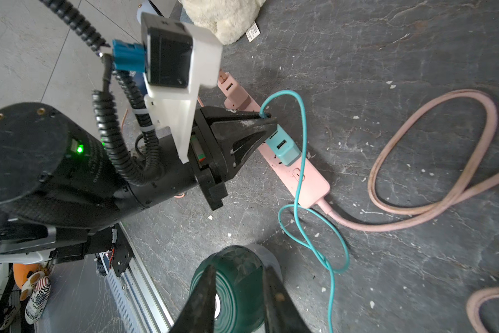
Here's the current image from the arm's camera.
Prompt: The pink power strip at (314, 188) is to the right of the end effector, true? True or false?
Response: true

Prompt: how far ahead along the gripper direction is the pink power strip at (314, 188)
No need to be exact.
Response: 6 in

